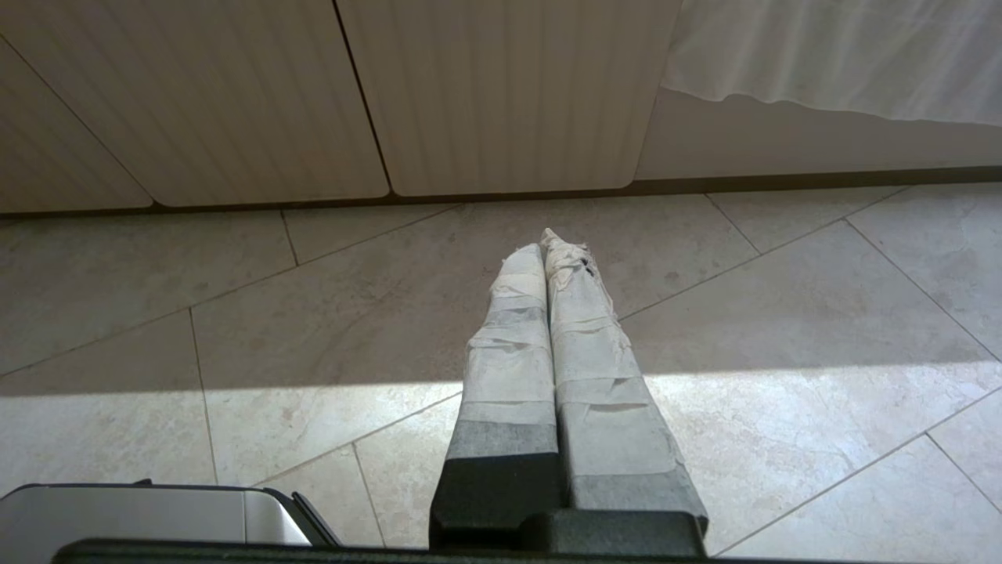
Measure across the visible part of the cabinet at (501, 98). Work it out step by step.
Real size ≈ 41.7 cm
Edges: (366, 98), (656, 98)
Apparent size = 656 - 366 = 290 px
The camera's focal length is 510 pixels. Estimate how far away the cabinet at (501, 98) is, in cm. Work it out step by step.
Depth = focal length × real size / apparent size = 510 × 41.7 / 290 = 73.3 cm
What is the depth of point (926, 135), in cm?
82.7
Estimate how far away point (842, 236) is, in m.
0.883
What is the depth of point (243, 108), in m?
0.727
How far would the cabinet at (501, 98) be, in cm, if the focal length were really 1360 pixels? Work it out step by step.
Depth = focal length × real size / apparent size = 1360 × 41.7 / 290 = 195.6 cm
